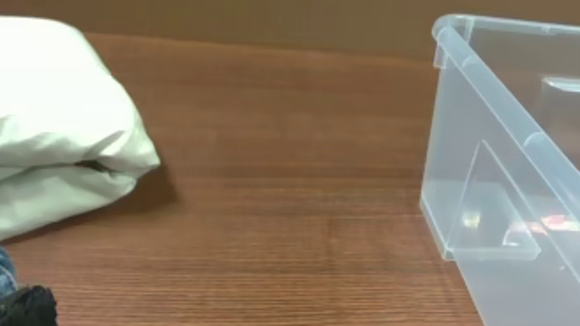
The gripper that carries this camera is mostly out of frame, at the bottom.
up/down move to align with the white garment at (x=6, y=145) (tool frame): 0.081 m down
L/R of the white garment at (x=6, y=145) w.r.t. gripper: left
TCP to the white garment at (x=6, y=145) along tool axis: 0.200 m
